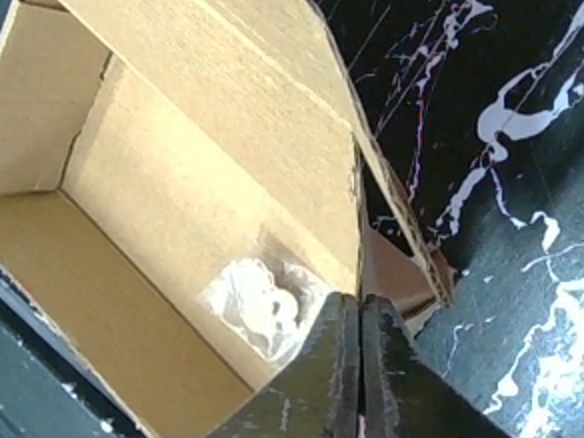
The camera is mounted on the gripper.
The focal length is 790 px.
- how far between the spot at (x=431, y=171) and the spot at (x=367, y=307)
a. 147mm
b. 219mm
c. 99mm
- a. 147mm
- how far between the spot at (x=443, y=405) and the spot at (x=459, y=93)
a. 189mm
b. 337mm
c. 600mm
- a. 189mm
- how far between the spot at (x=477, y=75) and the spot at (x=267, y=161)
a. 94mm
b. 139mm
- a. 94mm
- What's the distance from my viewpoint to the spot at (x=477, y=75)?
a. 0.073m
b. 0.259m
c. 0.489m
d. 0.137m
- b. 0.259m
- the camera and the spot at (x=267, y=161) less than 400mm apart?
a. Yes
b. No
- a. Yes
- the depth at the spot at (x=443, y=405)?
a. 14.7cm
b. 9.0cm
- b. 9.0cm
